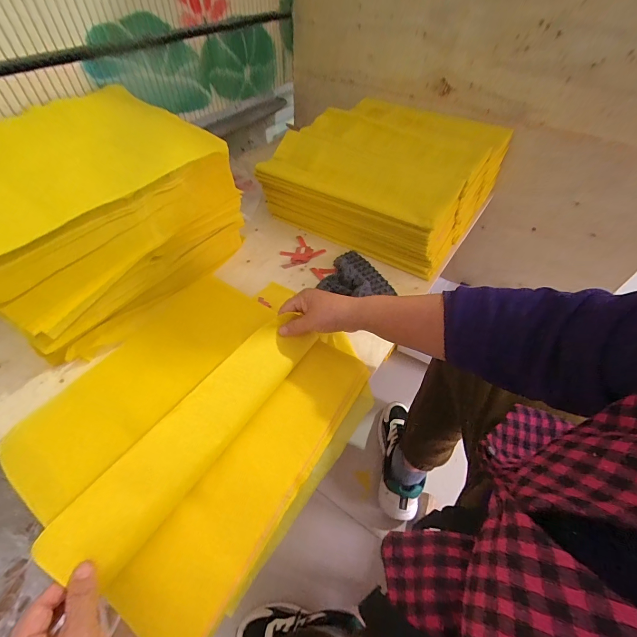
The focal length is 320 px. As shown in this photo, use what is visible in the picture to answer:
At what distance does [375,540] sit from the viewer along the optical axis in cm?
68.2

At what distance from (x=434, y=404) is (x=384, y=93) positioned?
802mm

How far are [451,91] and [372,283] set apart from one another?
55.1 centimetres

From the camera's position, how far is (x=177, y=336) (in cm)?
48.0

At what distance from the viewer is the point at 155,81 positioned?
64.0cm

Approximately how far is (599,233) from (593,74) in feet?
1.074

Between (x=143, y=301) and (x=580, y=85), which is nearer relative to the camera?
(x=143, y=301)

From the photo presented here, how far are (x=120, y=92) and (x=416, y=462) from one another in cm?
87.2

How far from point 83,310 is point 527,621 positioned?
519 mm

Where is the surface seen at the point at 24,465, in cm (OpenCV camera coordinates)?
(-34.0, 17.0, 36.7)

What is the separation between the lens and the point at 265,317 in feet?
1.651

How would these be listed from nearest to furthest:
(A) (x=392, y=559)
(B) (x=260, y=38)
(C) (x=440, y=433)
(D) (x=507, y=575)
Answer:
(D) (x=507, y=575) < (A) (x=392, y=559) < (C) (x=440, y=433) < (B) (x=260, y=38)

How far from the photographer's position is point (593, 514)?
0.184 meters

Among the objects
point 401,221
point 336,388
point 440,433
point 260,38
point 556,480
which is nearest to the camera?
point 556,480

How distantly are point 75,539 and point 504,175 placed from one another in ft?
3.210

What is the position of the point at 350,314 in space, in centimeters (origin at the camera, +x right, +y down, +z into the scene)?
(4.2, -0.5, 41.1)

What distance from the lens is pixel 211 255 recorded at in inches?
22.81

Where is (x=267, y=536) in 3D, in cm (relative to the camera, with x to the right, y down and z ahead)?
(-5.4, 23.2, 33.7)

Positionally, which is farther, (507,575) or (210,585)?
(210,585)

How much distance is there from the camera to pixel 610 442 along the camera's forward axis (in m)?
0.219

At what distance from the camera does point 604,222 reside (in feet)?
2.390

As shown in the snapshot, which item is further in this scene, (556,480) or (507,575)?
(556,480)

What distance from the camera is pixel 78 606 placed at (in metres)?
0.255
